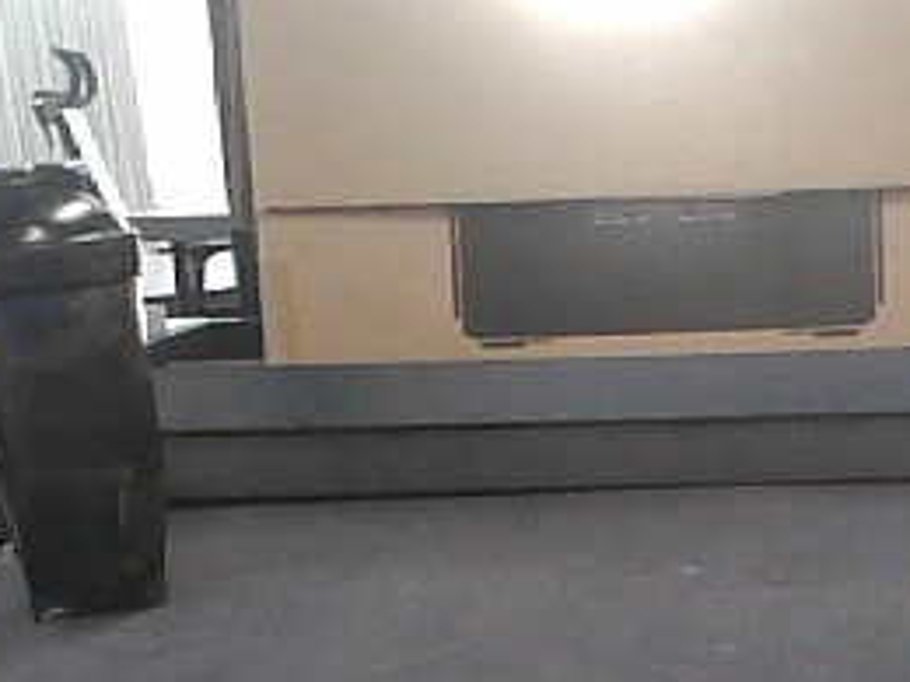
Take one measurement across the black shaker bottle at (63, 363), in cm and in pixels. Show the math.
Actual size: about 20.5 cm
Endpoints: (11, 167), (129, 609)
Size in the image = sqrt((129 - 11)^2 + (609 - 167)^2) = 457 px
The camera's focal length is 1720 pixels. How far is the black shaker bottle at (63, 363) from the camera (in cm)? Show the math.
Distance = focal length * actual size / size in the image = 1720 * 20.5 / 457 = 77.2 cm
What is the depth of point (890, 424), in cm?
98.2
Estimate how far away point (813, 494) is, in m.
0.955
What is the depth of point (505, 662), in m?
0.713
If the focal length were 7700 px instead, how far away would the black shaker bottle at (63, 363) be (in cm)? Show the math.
Distance = focal length * actual size / size in the image = 7700 * 20.5 / 457 = 345.4 cm
